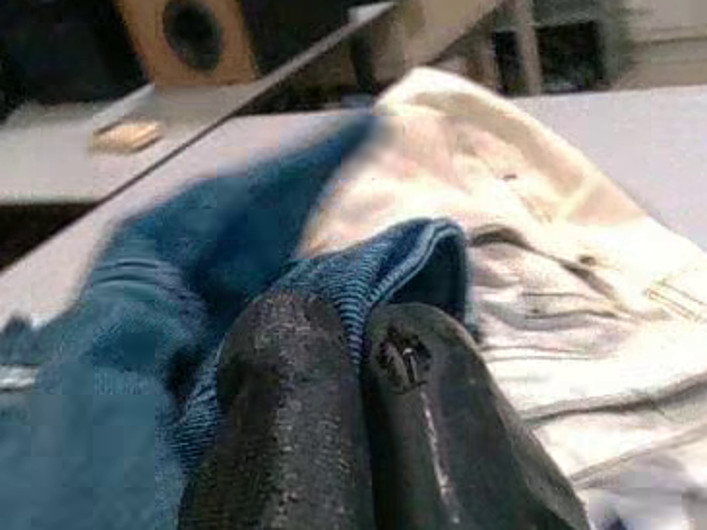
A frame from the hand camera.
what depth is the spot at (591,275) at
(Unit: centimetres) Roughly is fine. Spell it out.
forty-three centimetres
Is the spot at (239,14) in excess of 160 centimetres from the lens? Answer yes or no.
no
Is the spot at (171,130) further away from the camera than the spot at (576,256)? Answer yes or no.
yes
